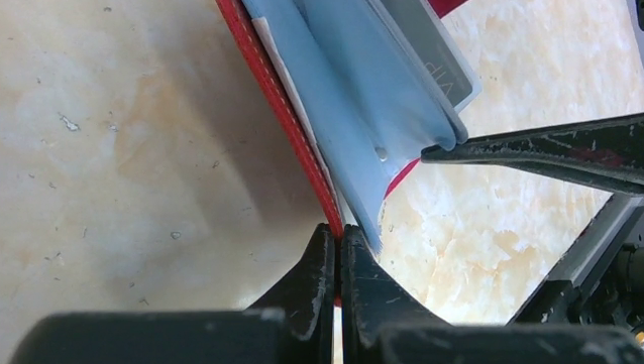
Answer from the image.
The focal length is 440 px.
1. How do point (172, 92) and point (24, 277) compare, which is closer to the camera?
point (24, 277)
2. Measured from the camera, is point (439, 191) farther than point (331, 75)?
yes
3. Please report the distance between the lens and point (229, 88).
165 mm
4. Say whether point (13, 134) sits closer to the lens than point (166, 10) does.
yes
